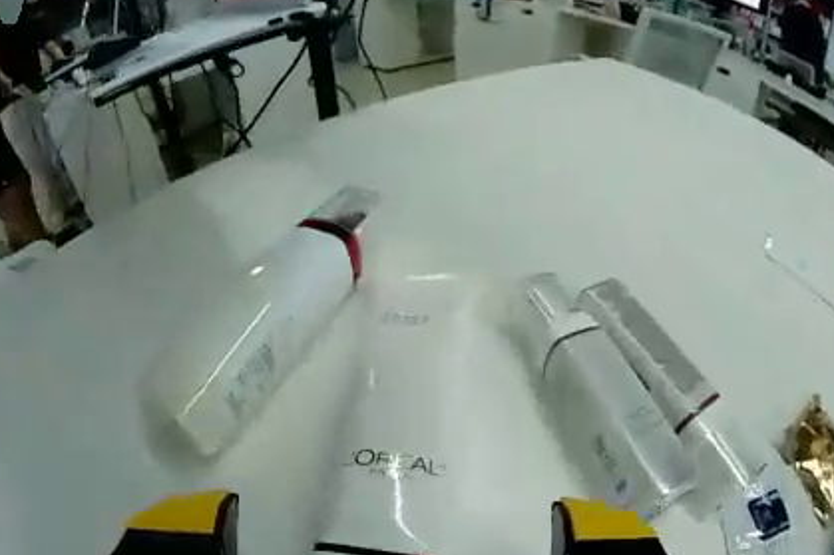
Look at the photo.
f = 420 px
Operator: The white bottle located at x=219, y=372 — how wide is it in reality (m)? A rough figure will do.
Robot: 0.04 m.
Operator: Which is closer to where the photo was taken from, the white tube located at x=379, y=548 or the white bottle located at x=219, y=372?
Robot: The white tube.
